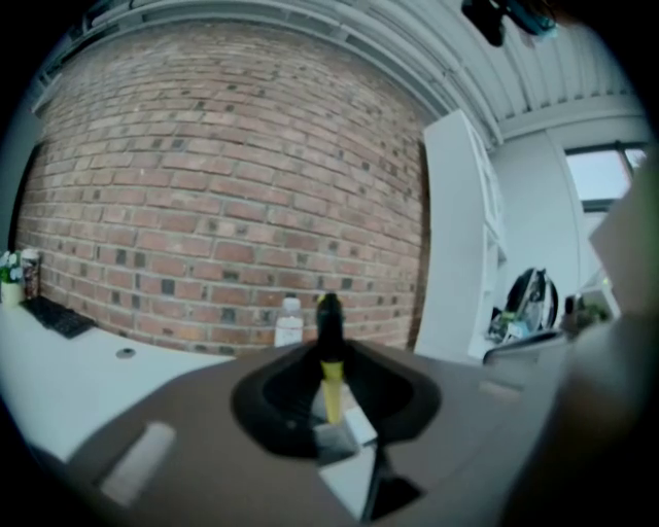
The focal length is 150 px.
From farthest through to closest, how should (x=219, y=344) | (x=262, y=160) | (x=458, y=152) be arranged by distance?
(x=458, y=152) > (x=262, y=160) > (x=219, y=344)

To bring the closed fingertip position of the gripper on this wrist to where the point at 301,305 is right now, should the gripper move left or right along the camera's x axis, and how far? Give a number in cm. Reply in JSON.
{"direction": "left", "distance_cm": 9.6}

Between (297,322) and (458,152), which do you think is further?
(458,152)

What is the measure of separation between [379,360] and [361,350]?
0.017 meters

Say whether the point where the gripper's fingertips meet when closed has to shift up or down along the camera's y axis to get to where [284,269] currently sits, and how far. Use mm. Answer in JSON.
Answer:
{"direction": "up", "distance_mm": 38}

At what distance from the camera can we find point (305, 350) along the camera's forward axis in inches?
3.13

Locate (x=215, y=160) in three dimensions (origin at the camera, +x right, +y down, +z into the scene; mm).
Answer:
(-323, -294, 329)

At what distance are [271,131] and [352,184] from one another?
33.1 cm

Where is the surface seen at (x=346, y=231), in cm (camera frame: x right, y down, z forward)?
(5.4, -11.1, 51.4)

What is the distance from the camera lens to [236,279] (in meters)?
0.374

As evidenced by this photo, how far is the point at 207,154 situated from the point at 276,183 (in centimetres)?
22.6

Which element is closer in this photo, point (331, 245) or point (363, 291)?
point (331, 245)

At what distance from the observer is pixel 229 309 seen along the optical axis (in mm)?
365

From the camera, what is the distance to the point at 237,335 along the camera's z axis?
1.223ft

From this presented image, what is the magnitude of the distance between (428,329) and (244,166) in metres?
0.914

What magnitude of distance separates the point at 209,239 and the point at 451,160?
100.2 cm

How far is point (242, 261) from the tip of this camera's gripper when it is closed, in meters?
0.367

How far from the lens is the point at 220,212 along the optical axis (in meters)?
0.350

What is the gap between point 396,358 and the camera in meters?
0.068

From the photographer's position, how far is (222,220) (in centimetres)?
35.4

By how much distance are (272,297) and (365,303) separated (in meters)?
0.328

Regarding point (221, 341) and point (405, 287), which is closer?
point (221, 341)

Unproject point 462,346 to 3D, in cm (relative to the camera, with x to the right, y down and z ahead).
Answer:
(50.0, 31.2, 43.9)

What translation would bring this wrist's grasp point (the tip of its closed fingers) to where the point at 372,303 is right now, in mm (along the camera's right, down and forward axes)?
(152, 97, 463)

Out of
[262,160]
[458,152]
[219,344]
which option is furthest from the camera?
[458,152]

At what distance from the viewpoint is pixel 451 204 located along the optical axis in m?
0.554

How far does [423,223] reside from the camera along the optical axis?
0.716 metres
